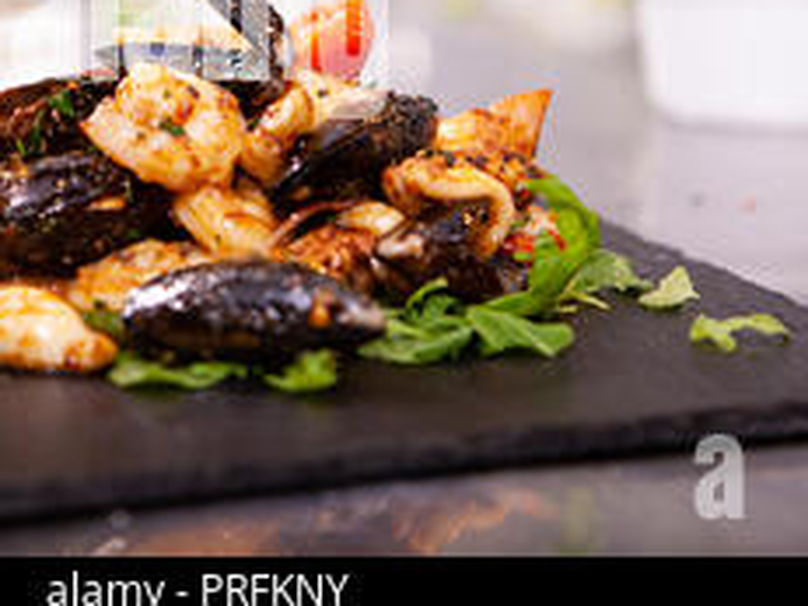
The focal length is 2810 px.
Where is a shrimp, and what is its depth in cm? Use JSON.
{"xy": [169, 127], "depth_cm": 72.7}
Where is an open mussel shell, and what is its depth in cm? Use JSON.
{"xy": [250, 313], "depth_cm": 67.6}
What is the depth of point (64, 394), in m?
0.679
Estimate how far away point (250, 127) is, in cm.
75.3
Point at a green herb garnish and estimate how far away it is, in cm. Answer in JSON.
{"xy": [173, 373], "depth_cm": 67.8}
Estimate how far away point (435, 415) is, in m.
0.662
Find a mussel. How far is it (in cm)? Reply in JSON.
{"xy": [5, 232], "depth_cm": 71.9}
